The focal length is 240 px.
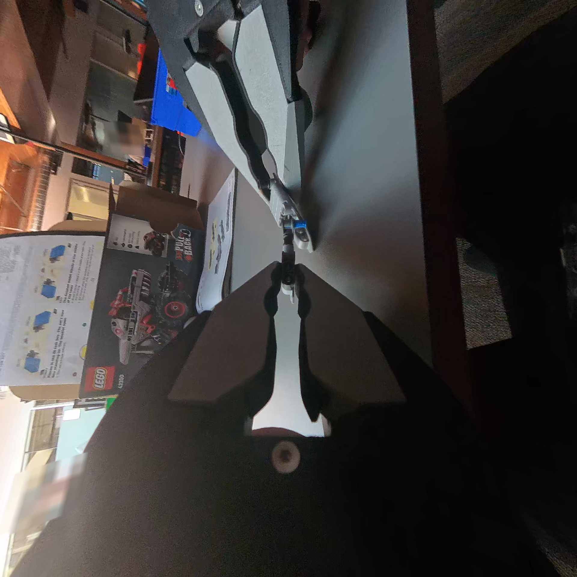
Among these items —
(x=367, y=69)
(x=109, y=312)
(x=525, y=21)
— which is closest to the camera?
(x=367, y=69)

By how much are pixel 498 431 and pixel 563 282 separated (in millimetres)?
115

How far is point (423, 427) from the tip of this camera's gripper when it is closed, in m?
0.110

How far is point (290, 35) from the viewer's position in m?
0.119

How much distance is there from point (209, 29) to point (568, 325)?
29.1 centimetres

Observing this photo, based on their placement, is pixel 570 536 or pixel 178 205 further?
pixel 178 205

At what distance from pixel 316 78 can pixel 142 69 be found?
988 millimetres

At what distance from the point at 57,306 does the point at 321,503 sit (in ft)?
1.964

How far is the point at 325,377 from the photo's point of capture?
0.070 metres

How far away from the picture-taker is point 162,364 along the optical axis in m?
0.073

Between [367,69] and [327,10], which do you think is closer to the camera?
[367,69]

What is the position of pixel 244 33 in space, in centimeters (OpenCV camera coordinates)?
(-2.3, -13.3, 12.7)

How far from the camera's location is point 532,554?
4.1 cm

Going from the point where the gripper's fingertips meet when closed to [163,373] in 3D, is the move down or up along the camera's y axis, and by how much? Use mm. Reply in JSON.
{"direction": "down", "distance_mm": 40}

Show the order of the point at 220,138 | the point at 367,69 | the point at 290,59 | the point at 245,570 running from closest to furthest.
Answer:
the point at 245,570 < the point at 290,59 < the point at 367,69 < the point at 220,138

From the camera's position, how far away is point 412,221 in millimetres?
111

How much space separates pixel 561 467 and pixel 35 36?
7568 millimetres

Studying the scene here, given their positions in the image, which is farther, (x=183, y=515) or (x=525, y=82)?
(x=525, y=82)

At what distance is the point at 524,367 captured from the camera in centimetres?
17.9

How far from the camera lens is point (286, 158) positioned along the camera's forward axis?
15.9 centimetres

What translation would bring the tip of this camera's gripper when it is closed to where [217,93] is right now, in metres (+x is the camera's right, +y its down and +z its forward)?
(-0.045, -0.109, 0.001)

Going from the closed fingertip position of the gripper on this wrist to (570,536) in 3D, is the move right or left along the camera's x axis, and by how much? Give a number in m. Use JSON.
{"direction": "right", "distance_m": 0.166}

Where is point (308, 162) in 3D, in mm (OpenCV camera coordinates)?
(15, -97, 187)

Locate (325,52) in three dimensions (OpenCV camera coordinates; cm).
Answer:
(2.8, -17.9, 18.3)

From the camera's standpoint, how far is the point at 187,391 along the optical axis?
67 mm

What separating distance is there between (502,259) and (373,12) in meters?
0.210

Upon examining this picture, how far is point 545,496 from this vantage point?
15.2cm
